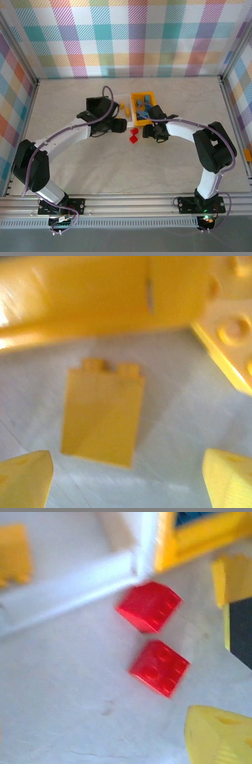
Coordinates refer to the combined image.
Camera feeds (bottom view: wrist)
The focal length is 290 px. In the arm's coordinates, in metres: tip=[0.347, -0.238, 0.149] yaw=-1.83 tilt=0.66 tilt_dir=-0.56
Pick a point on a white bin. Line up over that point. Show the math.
White bin: pixel (102, 580)
Going straight down, the gripper lands at: (52, 686)
Gap right in the picture ≈ 0.028 m
Gap up in the picture ≈ 0.070 m
Picture right, in the arm's axes = (cos(yaw), sin(yaw)) = (cos(-1.83), sin(-1.83)) = (-0.256, -0.967)
Picture up, in the arm's axes = (-sin(yaw), cos(yaw)) = (0.967, -0.256)
Move = gap right · picture right + gap up · picture up = 0.028 · (-0.256, -0.967) + 0.070 · (0.967, -0.256) = (0.061, -0.045) m
Target = tip + move = (0.347, -0.238) + (0.061, -0.045) = (0.408, -0.283) m
Length of the move = √(0.061² + (-0.045)²) = 0.076 m
Lined up before the move (within 0.02 m)? 0.076 ≥ 0.02, so no
